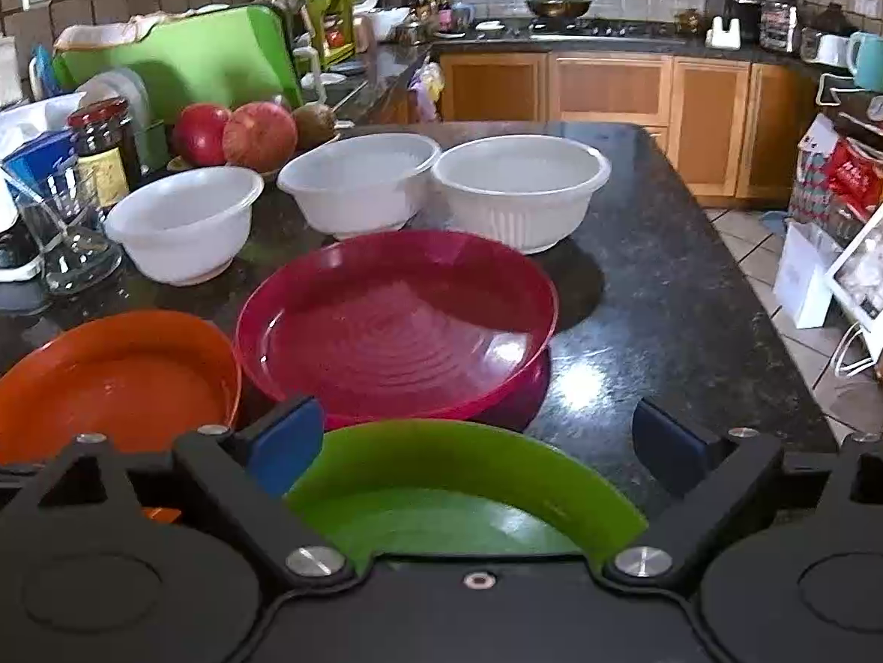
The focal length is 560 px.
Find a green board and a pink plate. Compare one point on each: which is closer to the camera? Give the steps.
Green board: pixel (229, 58), depth ~ 65.5 cm
Pink plate: pixel (408, 322), depth ~ 32.8 cm
Depths: 32.8 < 65.5
Closer to the camera: pink plate
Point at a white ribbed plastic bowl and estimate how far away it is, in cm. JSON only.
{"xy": [529, 173], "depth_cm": 44.2}
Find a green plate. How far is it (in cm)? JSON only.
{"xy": [392, 485], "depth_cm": 22.1}
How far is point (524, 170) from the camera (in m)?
0.44
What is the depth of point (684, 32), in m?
2.62
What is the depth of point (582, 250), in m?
0.40
